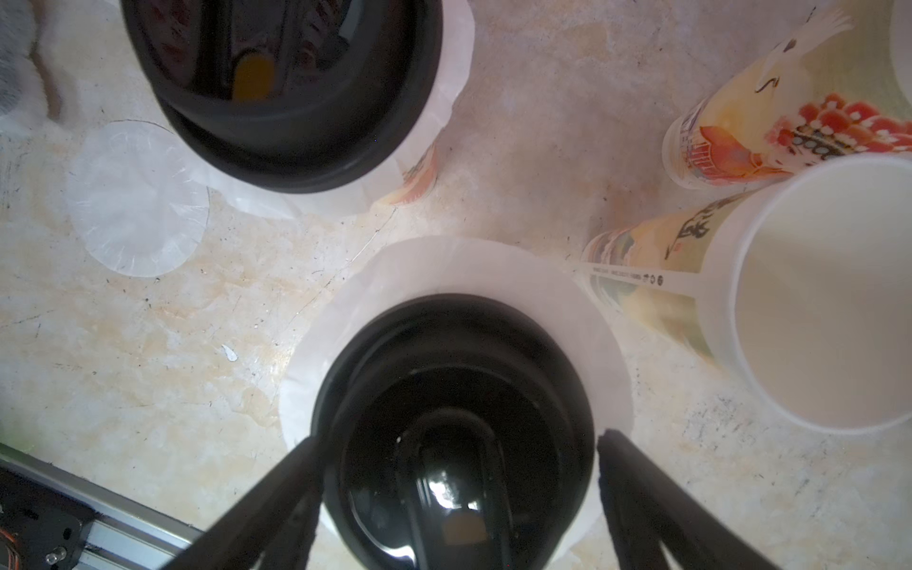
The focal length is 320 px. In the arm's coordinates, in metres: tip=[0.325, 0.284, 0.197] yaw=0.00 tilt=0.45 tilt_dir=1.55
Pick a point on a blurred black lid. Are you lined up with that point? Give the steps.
Blurred black lid: at (453, 420)
Going straight down, the gripper lands at: (461, 462)
Offset right in the picture: about -0.002 m
Offset up in the picture: about 0.016 m
Picture right, in the arm's axes = (cos(yaw), sin(yaw)) = (cos(0.00), sin(0.00)) = (1.000, 0.000)
Picture up, in the arm's axes = (-sin(yaw), cos(yaw)) = (0.000, 1.000)
Move = offset right * picture right + offset up * picture up = -0.002 * (1.000, 0.000) + 0.016 * (0.000, 1.000) = (-0.002, 0.016) m
New position = tip + move = (0.325, 0.284) + (-0.002, 0.016) = (0.323, 0.300) m
Distance to move = sqrt((-0.002)^2 + 0.016^2) = 0.016 m
Lined up (within 0.02 m)? 0.016 < 0.02, so yes
